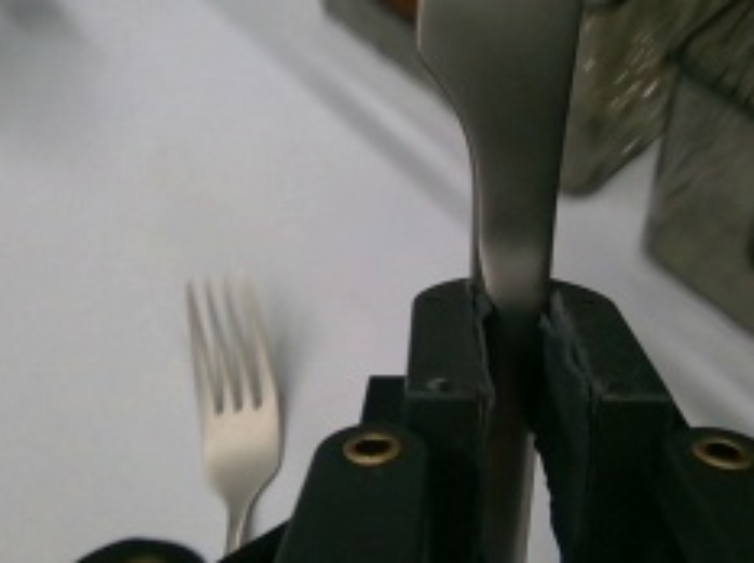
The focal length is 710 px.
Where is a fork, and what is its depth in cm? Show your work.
Pixel: (234, 376)
Edges: (202, 418), (279, 409)
Apparent size = √((279 - 202)² + (418 - 409)²) = 78 px
Actual size ≈ 2.4 cm
Distance from the camera = focal length · actual size / apparent size = 710 · 2.4 / 78 = 21.8 cm
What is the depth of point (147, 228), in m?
0.250
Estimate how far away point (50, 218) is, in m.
0.259
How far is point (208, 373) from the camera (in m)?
0.216
